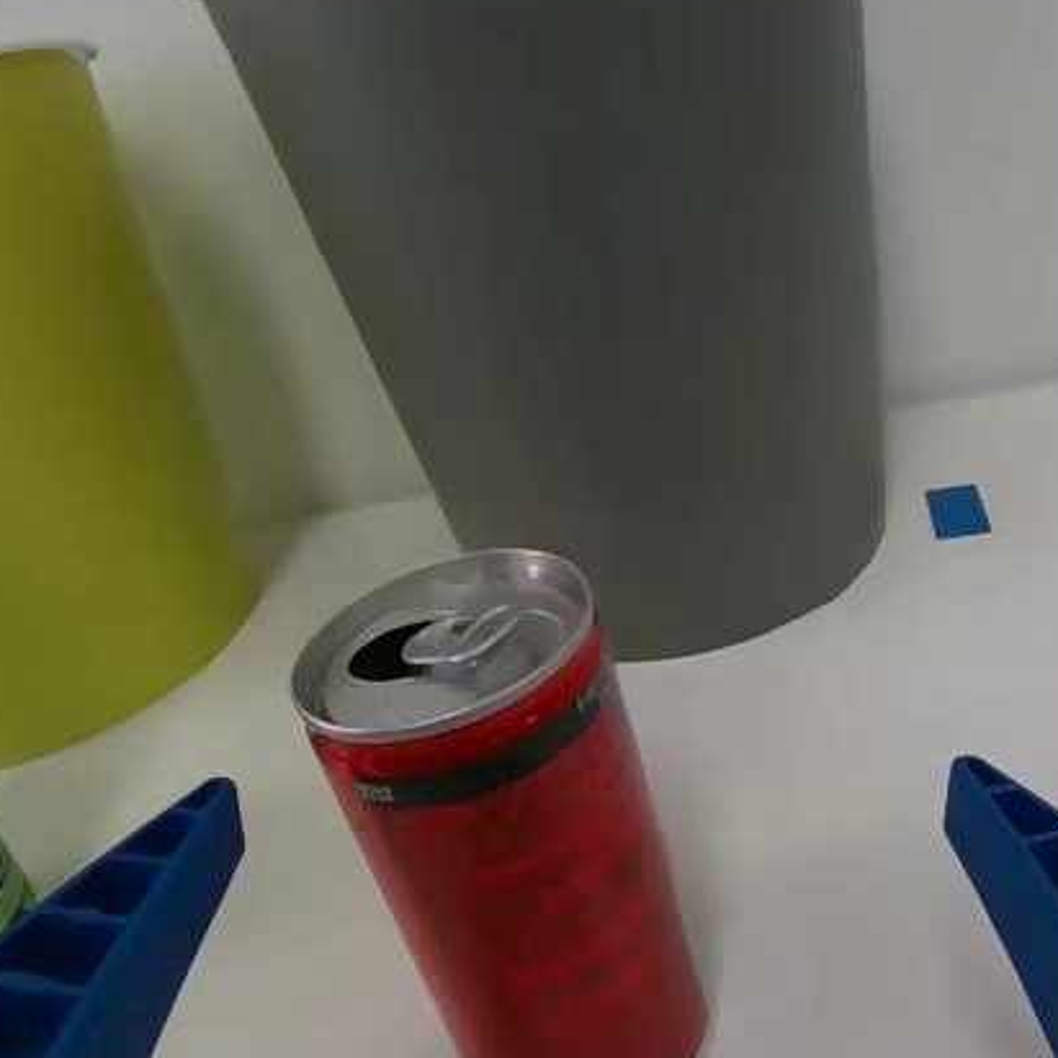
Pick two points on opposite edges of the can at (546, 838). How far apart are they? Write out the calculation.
Real span ≈ 4.7 cm
Edge pixels: (389, 902), (647, 798)
Span in pixels = √((647 - 389)² + (902 - 798)²) = 278 px
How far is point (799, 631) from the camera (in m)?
0.326
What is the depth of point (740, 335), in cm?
28.3
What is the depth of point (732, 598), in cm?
32.0
